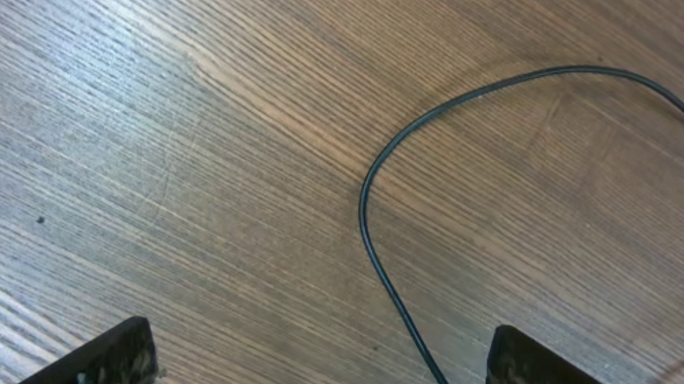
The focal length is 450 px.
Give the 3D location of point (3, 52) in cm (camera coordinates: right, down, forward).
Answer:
(-14.4, -6.0, 18.2)

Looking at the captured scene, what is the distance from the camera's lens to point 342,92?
210 millimetres

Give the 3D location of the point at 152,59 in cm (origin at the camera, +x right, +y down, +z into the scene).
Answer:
(-8.4, -5.9, 19.4)

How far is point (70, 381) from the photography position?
6.4 cm

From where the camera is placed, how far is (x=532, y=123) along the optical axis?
0.753ft

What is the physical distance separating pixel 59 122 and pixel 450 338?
0.205m

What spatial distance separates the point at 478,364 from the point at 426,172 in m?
0.099

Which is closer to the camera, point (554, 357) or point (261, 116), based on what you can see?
point (554, 357)

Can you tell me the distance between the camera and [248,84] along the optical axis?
0.662ft

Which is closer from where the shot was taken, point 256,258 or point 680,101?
point 256,258

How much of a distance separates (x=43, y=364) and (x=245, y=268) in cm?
9.4

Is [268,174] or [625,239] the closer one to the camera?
[268,174]

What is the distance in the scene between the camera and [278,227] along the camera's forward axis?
20.4 centimetres

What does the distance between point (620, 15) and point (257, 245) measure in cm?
22.6

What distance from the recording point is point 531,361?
79 millimetres

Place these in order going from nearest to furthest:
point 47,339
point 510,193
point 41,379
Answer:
point 41,379 < point 47,339 < point 510,193

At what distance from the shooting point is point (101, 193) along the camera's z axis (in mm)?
189

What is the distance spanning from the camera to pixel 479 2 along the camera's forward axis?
0.737 ft

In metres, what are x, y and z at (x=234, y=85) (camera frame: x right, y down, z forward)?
(-0.049, -0.049, 0.201)

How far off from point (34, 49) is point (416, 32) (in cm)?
17.3

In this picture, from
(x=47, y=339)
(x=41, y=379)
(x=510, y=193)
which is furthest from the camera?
(x=510, y=193)

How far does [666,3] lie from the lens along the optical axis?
0.246 m

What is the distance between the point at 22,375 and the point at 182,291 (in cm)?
7.4
